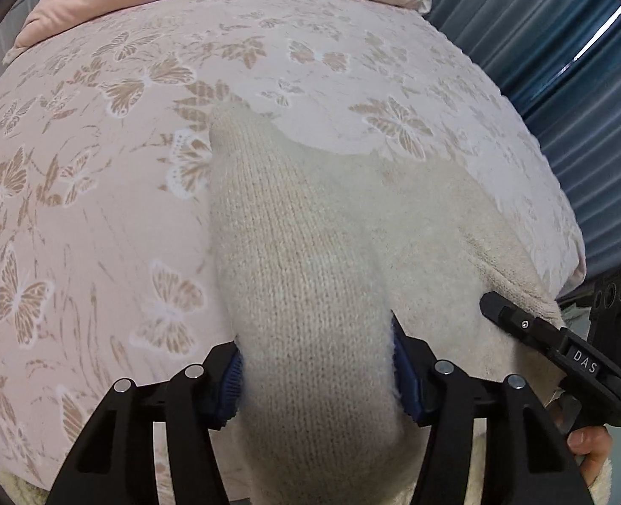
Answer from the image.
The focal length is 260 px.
Input: Camera distance of point (516, 224)? Measure in centimeters.
Output: I'd say 35.1cm.
Input: Determine the additional camera distance of point (111, 269) over point (271, 303). Measure in centimeters.
Output: The gap is 8.6cm.
Input: Which is farther out, point (320, 454) or point (315, 144)?
Output: Looks like point (315, 144).
Input: Using depth, how far is point (271, 303) from point (307, 141)? Measure in centimeters.
Output: It comes to 23.8cm.
Input: Say how far point (315, 144) is from point (516, 224). Measure in centimeters.
Output: About 36.7cm, straight-line.
Input: Tell me the distance from the viewpoint to point (255, 86). Measure in centimeters.
Output: Roughly 29.7cm from the viewpoint.
Input: Give the depth of point (307, 141) relative to the camera. Measure in centimeters.
Output: Maybe 28.0cm.
Input: Estimate, in the real 3D scene, the distance from point (255, 86) to point (111, 269). Measure in centimeters.
Output: approx 28.3cm
